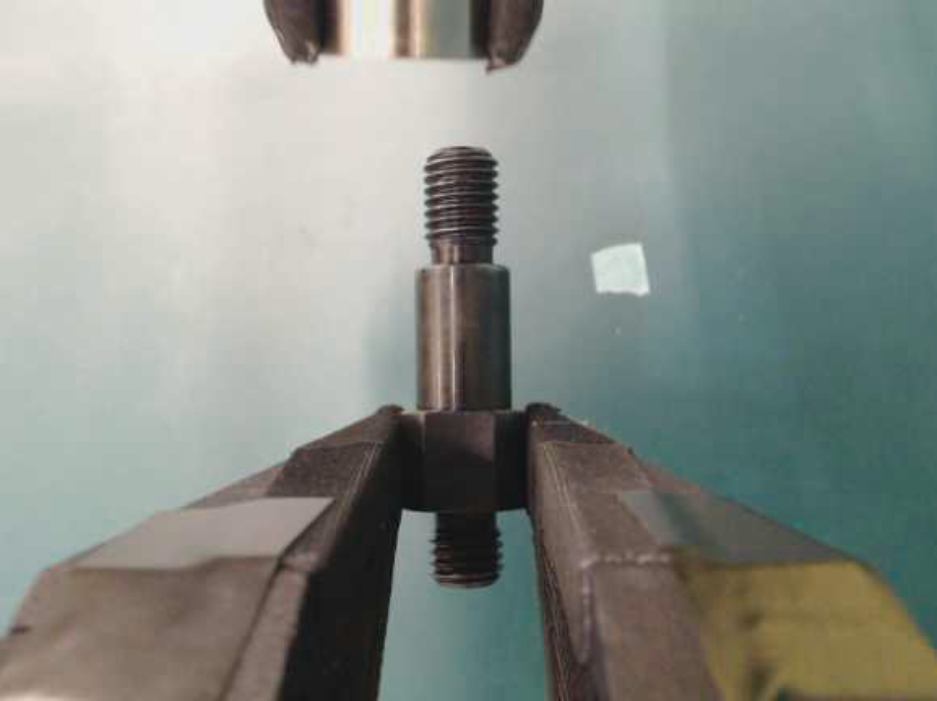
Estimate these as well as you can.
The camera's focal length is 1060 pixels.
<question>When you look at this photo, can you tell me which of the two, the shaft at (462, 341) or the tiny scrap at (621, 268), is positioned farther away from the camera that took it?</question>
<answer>The tiny scrap is the more distant one.</answer>
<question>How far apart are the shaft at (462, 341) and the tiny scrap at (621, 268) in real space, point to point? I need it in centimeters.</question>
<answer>Straight line: 11 centimeters.</answer>
